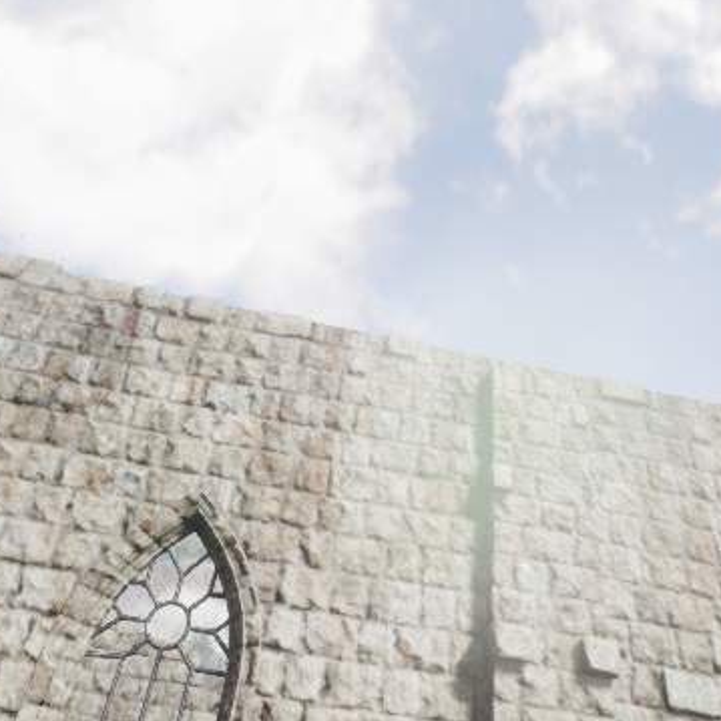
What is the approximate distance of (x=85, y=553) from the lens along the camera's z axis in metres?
7.40

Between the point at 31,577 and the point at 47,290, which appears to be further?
the point at 47,290

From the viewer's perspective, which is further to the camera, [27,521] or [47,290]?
[47,290]

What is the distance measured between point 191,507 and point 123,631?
988 centimetres

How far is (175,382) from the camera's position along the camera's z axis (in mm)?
8508

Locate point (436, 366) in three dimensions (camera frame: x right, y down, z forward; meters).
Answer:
(1.10, 0.06, 9.19)

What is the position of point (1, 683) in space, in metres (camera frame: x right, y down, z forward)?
(-3.40, 3.02, 6.75)

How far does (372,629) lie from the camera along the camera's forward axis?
289 inches

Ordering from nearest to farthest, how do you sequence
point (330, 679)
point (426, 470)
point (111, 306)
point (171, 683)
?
point (330, 679)
point (426, 470)
point (111, 306)
point (171, 683)

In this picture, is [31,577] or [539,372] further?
[539,372]

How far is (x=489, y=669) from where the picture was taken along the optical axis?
23.4ft

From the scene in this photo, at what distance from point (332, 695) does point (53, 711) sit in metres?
2.69

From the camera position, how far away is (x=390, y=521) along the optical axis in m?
7.94

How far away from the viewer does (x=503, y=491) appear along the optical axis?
314 inches

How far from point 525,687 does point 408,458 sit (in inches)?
107

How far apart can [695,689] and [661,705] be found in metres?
0.43

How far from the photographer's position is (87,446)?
26.0 ft

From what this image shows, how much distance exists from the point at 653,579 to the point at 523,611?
189 centimetres

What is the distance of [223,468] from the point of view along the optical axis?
8.01m

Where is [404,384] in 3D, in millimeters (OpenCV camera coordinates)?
(626, 298, 8918)

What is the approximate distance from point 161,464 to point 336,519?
217cm

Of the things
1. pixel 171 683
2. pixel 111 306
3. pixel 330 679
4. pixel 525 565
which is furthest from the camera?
pixel 171 683

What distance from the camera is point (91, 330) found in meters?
8.73
